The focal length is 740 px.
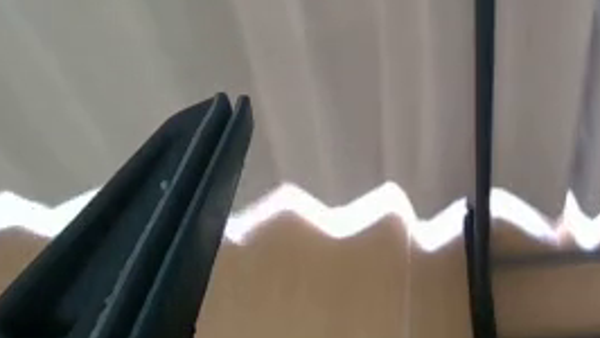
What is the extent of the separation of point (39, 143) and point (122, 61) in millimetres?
262

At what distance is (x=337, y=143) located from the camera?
1130 mm

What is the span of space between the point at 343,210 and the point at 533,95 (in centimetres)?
39.9

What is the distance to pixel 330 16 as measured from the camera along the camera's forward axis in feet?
3.09

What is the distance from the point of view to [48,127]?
1.20 metres

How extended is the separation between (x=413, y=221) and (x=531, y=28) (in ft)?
1.44

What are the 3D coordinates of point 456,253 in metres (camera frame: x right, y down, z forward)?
(0.260, 0.140, 1.209)

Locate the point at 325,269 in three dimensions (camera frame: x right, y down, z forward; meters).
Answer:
(0.047, 0.164, 1.245)

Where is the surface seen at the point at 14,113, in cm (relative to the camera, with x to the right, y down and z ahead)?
(-40.8, -8.4, 119.1)

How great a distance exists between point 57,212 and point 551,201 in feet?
2.79

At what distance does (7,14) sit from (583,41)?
739 mm

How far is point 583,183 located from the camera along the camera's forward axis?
3.625ft

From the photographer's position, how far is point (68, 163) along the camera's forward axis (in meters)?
1.27

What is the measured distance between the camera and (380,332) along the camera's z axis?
1.15m

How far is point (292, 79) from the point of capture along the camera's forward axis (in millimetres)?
1040

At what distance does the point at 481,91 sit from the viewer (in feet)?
2.57

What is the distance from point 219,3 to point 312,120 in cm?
21.5

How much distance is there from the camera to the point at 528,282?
1142mm
